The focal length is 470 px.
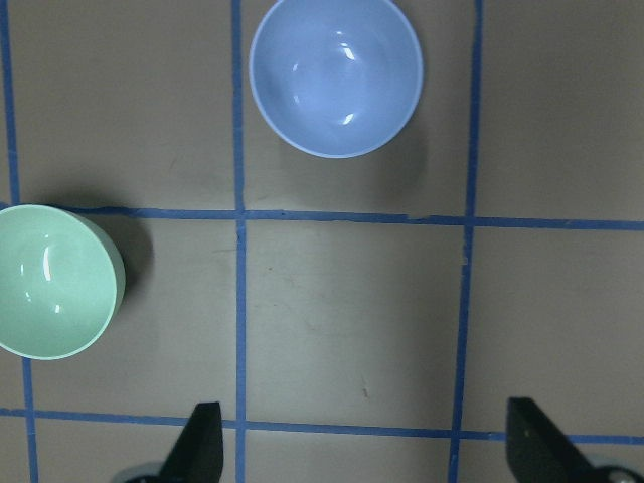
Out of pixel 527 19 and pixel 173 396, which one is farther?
pixel 173 396

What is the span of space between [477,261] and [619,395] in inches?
8.72

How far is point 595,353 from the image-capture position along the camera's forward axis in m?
0.507

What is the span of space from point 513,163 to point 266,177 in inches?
10.12

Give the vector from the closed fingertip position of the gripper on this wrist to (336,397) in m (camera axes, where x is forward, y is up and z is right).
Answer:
(0.361, -0.115, 0.001)

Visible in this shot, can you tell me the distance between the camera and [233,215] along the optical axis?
496mm

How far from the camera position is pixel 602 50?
465 mm

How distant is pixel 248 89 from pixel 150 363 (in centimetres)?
31.7

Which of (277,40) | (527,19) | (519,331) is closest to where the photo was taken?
(277,40)

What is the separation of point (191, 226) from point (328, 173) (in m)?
0.157

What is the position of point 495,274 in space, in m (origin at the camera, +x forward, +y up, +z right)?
(0.498, -0.033, 0.182)

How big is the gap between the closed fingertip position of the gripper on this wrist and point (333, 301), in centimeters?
34.6

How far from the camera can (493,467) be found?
1.733ft

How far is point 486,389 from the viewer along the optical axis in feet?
1.693

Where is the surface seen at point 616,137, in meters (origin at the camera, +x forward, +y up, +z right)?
(0.475, 0.108, 0.298)

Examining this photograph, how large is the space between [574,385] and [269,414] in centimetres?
33.9

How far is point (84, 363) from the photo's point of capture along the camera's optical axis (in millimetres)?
522

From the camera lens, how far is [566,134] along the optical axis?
0.477 m

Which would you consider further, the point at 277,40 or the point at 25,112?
the point at 25,112

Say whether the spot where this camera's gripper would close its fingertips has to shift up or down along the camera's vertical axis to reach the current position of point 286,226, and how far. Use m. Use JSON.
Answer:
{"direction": "up", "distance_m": 0.075}

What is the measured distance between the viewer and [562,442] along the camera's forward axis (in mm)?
116

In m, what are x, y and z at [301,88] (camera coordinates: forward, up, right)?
(0.464, 0.154, -0.023)

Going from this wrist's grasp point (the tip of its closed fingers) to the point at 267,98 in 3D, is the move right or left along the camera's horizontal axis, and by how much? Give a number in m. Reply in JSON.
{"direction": "left", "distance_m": 0.065}

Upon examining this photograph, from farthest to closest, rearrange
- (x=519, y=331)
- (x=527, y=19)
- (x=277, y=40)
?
(x=519, y=331) → (x=527, y=19) → (x=277, y=40)

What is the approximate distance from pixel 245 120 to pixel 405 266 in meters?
0.227

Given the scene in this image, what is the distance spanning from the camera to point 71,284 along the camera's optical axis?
1.641 feet
